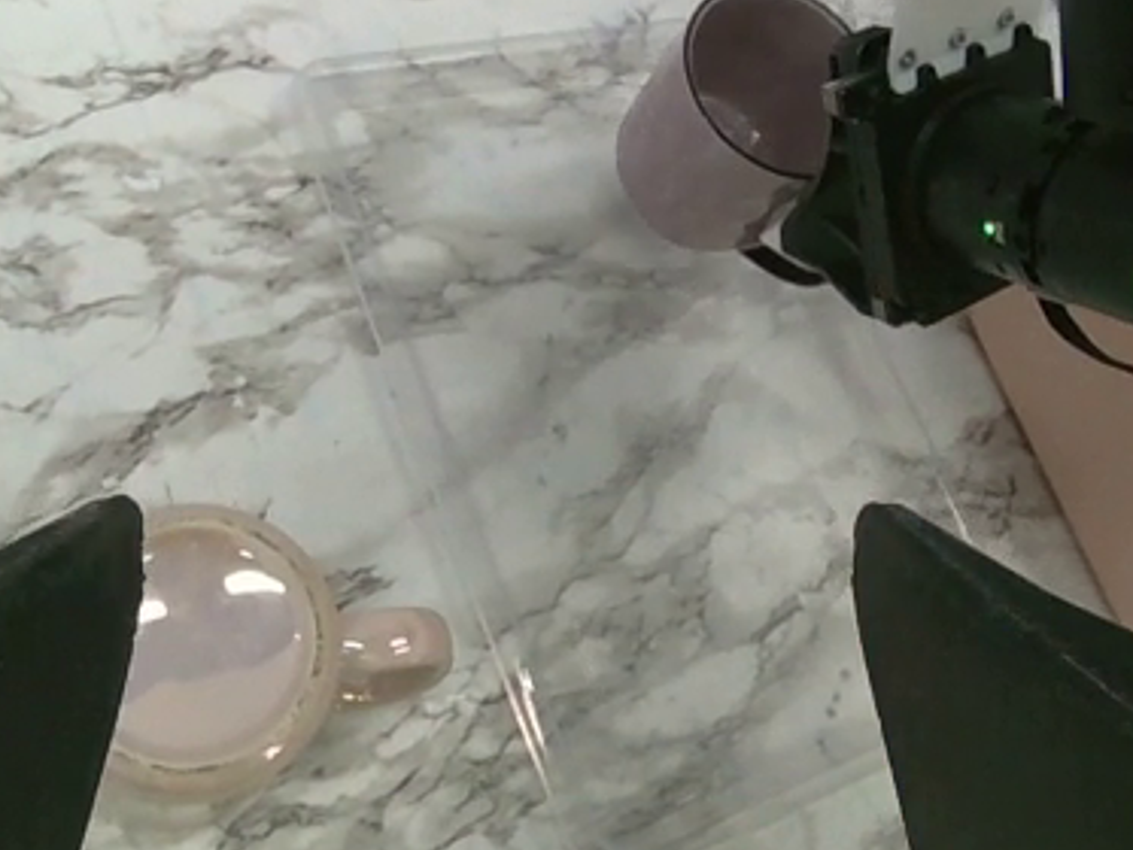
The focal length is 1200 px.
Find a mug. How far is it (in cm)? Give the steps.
Location: (247, 654)
Edge pixels: (269, 781), (304, 553)
Apparent size = sqrt((304 - 269)^2 + (781 - 553)^2) = 231 px
True size: about 6.5 cm
Depth = focal length * true size / apparent size = 1200 * 6.5 / 231 = 33.8 cm
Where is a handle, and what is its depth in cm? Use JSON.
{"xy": [396, 651], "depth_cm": 36.8}
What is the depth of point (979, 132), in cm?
35.9
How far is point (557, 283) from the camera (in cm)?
56.1
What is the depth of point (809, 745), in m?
0.510
